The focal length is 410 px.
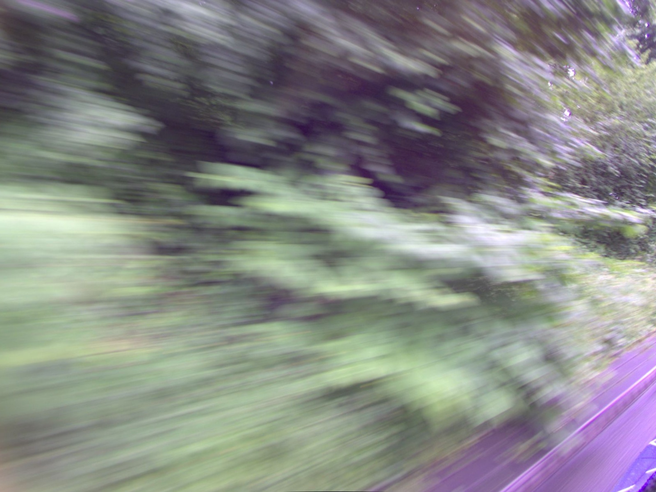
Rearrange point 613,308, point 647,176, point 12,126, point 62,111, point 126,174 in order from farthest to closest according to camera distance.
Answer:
point 647,176
point 613,308
point 126,174
point 12,126
point 62,111

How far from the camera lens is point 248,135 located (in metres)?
3.50

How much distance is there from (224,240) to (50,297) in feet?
5.28

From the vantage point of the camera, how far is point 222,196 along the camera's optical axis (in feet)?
19.9

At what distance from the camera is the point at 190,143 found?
4.81 meters

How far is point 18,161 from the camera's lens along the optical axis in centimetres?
361

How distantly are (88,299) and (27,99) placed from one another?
171cm

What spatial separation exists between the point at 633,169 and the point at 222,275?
1346cm

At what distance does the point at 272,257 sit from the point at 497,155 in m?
3.27

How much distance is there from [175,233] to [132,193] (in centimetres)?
62

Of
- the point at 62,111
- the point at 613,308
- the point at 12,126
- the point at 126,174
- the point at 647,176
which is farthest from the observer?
the point at 647,176

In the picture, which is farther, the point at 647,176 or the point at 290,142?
the point at 647,176

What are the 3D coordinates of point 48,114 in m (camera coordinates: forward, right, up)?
(3.61, -2.46, 1.12)

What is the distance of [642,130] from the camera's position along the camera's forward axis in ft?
38.8

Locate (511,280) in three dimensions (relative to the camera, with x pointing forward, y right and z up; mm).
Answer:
(3753, 1707, -307)

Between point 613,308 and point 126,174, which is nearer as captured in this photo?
point 126,174

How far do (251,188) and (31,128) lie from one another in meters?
1.99

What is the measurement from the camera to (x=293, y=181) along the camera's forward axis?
3840 mm

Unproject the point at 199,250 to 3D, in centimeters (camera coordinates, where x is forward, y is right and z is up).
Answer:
(427, -134, -4)

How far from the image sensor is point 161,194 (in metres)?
4.17

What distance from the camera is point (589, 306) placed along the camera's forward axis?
19.3 feet

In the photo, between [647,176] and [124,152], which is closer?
[124,152]

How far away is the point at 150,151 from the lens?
443 centimetres
